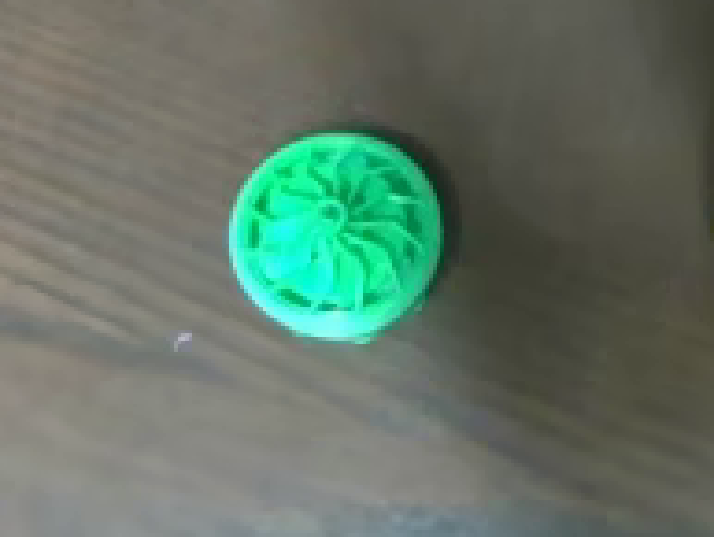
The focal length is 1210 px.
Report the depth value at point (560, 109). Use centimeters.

About 33 cm

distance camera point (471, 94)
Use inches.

About 13 in

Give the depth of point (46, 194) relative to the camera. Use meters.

About 0.34 m

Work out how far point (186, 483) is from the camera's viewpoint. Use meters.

About 0.32 m

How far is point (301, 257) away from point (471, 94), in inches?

About 3 in

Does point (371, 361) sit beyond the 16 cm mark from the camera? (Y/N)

Y

